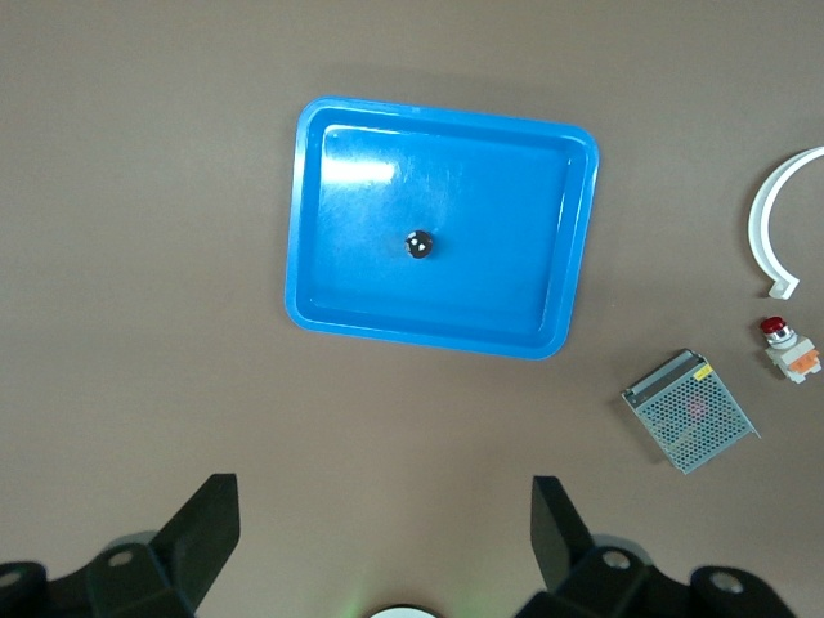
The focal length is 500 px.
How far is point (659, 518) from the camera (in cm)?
65.8
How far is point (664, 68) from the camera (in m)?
0.55
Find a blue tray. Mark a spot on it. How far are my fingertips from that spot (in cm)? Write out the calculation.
Where the fingertips would meet: pixel (384, 503), depth: about 16.4 cm
Blue tray: pixel (498, 189), depth: about 58.0 cm
Ahead = object depth - fingertip depth = 58.0 - 16.4 = 41.6 cm
Right of the fingertips: about 10.7 cm
Down from the fingertips: about -20.7 cm
Total distance = sqrt(ahead^2 + right^2 + down^2) = sqrt(41.6^2 + 10.7^2 + (-20.7)^2) = 47.7 cm
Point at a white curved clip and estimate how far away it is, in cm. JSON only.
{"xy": [786, 286], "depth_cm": 57.1}
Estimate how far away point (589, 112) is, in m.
0.56
